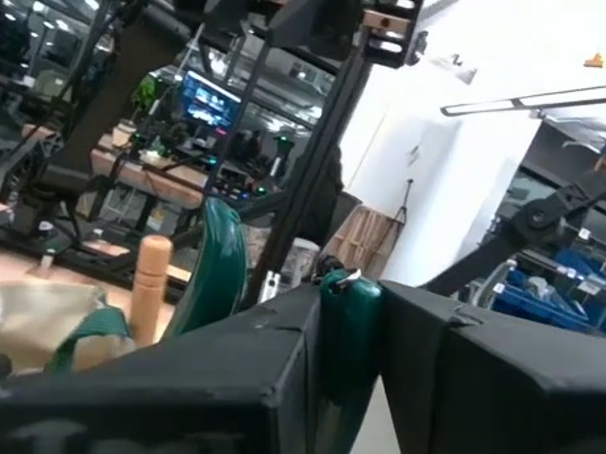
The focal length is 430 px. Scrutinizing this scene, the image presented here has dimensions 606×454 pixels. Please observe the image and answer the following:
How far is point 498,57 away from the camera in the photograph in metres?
4.125

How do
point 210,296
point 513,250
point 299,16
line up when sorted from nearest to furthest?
point 210,296
point 299,16
point 513,250

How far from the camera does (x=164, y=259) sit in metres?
0.253

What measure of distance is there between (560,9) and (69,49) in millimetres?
4410

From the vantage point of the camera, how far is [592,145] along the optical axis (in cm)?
488.2

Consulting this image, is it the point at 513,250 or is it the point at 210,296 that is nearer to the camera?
the point at 210,296

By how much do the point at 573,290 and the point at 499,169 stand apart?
152.3 cm

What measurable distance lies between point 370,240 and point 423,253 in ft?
2.263

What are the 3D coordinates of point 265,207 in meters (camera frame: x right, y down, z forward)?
(-0.060, -0.031, 0.680)

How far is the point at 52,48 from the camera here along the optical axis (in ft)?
13.814

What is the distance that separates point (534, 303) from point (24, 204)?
4.812 metres

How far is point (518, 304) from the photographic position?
4.454 meters

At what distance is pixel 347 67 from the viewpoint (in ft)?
2.181

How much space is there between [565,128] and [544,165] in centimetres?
47.5

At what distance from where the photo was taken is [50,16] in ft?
13.669

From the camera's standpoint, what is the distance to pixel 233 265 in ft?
0.322

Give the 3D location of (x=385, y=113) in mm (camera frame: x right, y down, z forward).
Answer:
(939, -1293, 4894)

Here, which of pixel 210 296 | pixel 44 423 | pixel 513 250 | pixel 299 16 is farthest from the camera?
pixel 513 250

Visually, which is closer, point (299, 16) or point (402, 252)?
point (299, 16)

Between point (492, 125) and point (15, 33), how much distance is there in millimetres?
4860

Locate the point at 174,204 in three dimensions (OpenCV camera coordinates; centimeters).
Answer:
(-56.7, -9.8, 188.6)

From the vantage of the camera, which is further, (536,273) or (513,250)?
(536,273)

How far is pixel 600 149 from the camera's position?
15.902 ft
